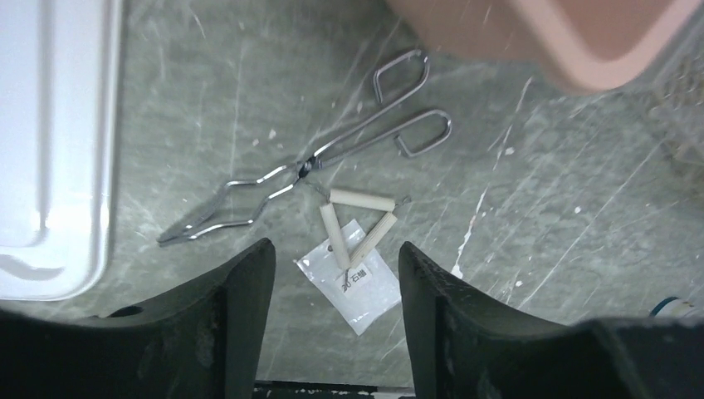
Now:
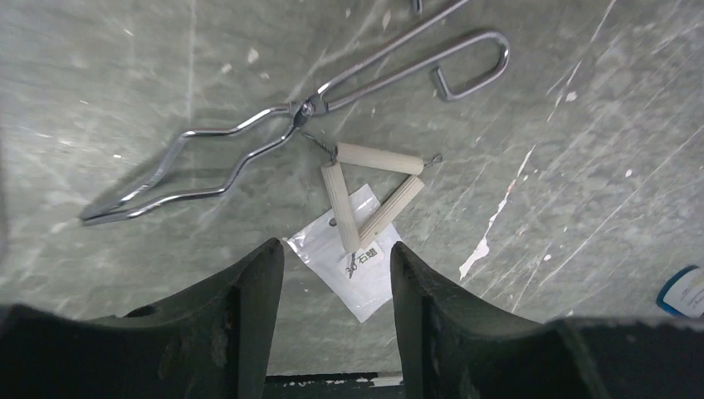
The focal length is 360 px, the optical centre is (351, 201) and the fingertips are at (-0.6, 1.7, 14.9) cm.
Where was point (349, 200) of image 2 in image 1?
[341, 231]
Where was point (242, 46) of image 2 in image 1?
[265, 128]
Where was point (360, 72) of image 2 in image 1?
[344, 140]
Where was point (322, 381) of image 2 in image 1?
[328, 390]
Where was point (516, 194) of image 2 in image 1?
[478, 227]
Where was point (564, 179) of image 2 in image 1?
[519, 215]
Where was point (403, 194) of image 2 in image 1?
[381, 225]
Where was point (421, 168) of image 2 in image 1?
[393, 206]
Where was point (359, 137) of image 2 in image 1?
[346, 185]
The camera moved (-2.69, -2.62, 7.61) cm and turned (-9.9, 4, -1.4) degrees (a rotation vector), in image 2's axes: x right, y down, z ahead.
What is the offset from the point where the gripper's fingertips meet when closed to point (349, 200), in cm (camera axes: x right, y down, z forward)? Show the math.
In image 1: (341, 231)
Lens distortion: small
With the camera's turn undone = (341, 231) rotated by (9.9, -4, 1.4) degrees = (316, 168)
Parallax in x = 316 − 349 = -33 px
Pixels from centre = 316 − 351 = -35 px
Depth = (focal length × move right − pixels from centre × move ahead) ÷ parallax = (360 × (-2.69) − (-35) × 7.61) ÷ (-33) = (-968.4 − (-266.35)) ÷ (-33) = -702.05 ÷ (-33) = 21.3 cm
Right of the camera = (x − centre x) × depth ÷ focal length = (349 − 351) × 21.3 ÷ 360 = -0.1 cm
Down from the camera = (y − centre y) × depth ÷ focal length = (200 − 201) × 21.3 ÷ 360 = -0.1 cm
From the fingertips = (right, down, depth) − fingertips = (-0.1, -0.1, 21.3) − (-0.6, 1.7, 14.9) = (0.5, -1.8, 6.4) cm
Between the fingers? no
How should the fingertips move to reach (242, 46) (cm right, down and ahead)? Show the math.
In image 1: (265, 128)
Lens distortion: small
With the camera's turn undone = (265, 128) rotated by (9.9, -4, 1.4) degrees = (235, 55)
Parallax in y = 55 − 46 = 9 px, too small to triangulate
Estimated depth ≈ 15.9 cm
Right of the camera = (x − centre x) × depth ÷ focal length = (242 − 351) × 15.9 ÷ 360 = -4.8 cm
Down from the camera = (y − centre y) × depth ÷ focal length = (46 − 201) × 15.9 ÷ 360 = -6.8 cm
From the fingertips = (right, down, depth) − fingertips = (-4.8, -6.8, 15.9) − (-0.6, 1.7, 14.9) = (-4.2, -8.5, 1.0) cm
Between the fingers? no
